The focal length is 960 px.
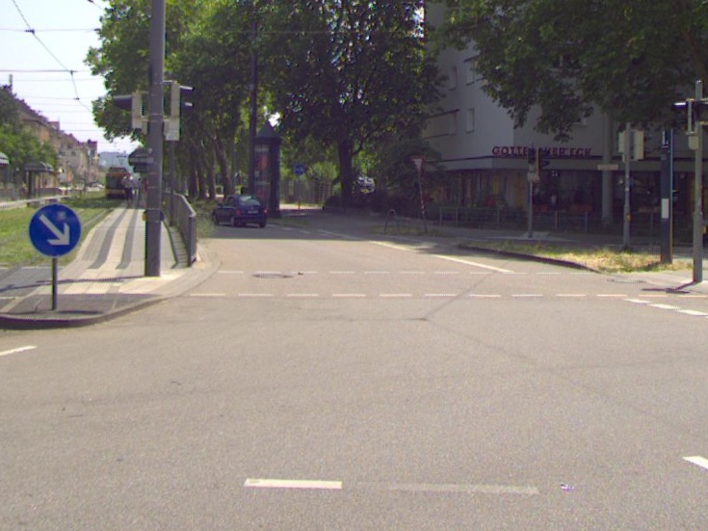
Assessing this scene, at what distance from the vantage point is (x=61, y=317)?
1016 centimetres

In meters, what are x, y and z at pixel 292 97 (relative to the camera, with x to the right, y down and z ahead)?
(-3.64, -9.40, 55.02)

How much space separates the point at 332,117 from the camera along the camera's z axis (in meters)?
54.1

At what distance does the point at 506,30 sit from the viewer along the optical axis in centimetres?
3380

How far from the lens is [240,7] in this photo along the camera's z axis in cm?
5694

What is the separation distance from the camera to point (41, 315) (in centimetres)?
1014

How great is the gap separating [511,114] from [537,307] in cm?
3283

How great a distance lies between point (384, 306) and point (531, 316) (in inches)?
74.7

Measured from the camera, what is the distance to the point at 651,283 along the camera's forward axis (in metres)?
16.6

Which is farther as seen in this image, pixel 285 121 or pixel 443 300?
pixel 285 121

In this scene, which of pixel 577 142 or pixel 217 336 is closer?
pixel 217 336

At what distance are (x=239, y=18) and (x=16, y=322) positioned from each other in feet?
167

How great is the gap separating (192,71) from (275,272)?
41838mm

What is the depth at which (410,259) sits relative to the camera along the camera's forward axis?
21.4 metres

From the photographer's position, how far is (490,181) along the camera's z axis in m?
53.1

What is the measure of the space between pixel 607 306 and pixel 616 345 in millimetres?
3800

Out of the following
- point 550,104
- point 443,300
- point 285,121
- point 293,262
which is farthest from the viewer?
point 285,121

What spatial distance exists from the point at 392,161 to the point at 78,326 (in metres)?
37.3

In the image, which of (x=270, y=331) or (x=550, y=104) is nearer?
(x=270, y=331)

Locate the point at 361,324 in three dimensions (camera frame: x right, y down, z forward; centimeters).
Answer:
(7, 61, 1057)

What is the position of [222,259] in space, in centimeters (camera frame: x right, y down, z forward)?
(-278, -13, 2016)

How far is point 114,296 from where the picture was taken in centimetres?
1217

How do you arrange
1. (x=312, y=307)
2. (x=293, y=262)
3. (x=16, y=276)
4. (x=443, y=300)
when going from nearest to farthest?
(x=312, y=307)
(x=443, y=300)
(x=16, y=276)
(x=293, y=262)
